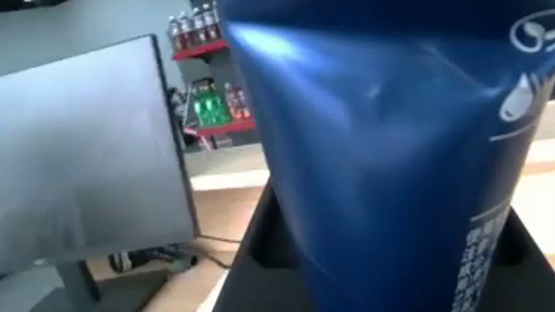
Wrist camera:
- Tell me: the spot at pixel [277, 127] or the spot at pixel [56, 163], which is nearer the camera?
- the spot at pixel [277, 127]
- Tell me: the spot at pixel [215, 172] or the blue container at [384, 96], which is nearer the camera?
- the blue container at [384, 96]
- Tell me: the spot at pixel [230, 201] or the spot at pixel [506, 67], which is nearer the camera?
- the spot at pixel [506, 67]
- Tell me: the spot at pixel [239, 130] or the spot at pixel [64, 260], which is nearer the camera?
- the spot at pixel [64, 260]
